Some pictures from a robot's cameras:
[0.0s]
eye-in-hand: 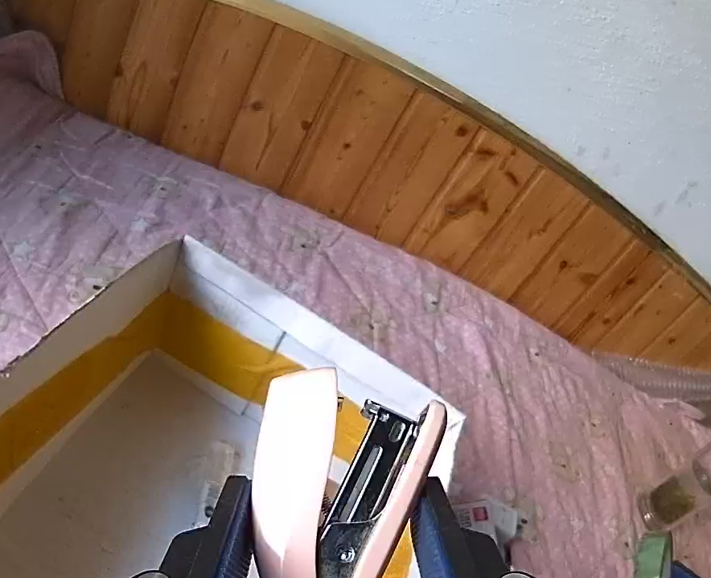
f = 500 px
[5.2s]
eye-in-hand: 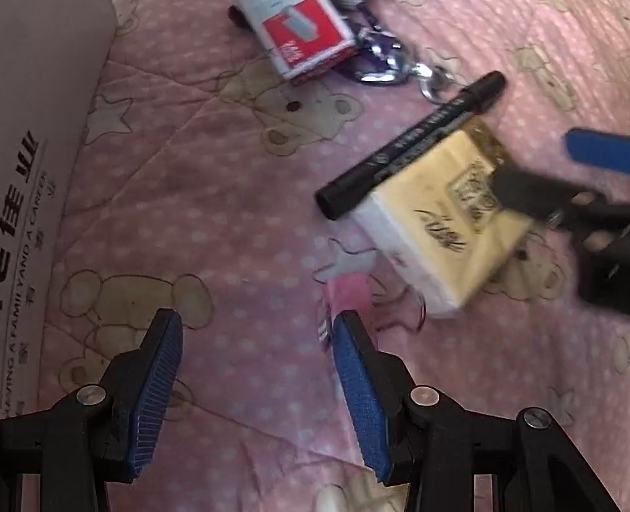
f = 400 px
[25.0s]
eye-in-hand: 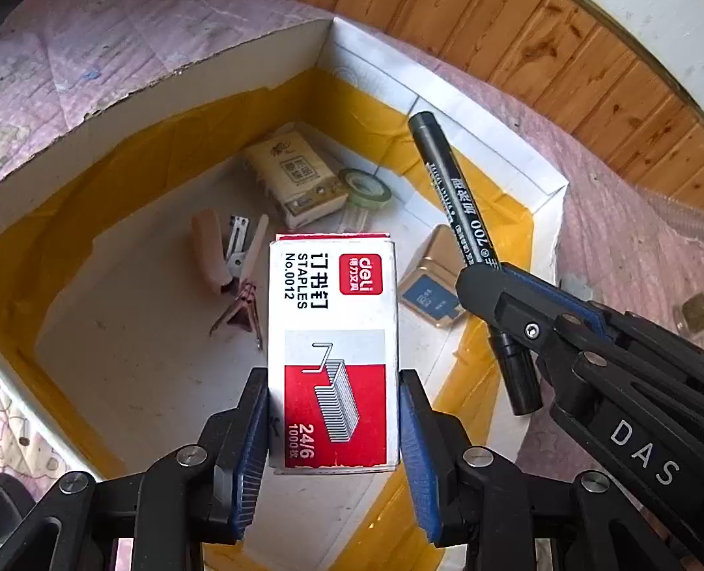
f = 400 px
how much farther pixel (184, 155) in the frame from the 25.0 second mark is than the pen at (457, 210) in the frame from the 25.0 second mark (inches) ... 2.9
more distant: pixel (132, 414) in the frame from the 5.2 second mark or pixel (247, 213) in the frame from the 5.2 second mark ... pixel (247, 213) in the frame from the 5.2 second mark
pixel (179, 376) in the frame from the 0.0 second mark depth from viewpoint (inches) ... 14.3
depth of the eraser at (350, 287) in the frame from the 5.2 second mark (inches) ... 6.0
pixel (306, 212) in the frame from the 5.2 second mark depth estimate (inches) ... 6.2
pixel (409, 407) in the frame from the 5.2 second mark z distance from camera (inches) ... 3.2
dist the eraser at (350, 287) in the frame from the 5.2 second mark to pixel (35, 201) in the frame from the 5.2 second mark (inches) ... 4.9
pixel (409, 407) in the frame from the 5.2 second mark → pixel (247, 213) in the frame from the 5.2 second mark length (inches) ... 3.9
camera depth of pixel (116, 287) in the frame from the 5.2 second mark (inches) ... 5.4
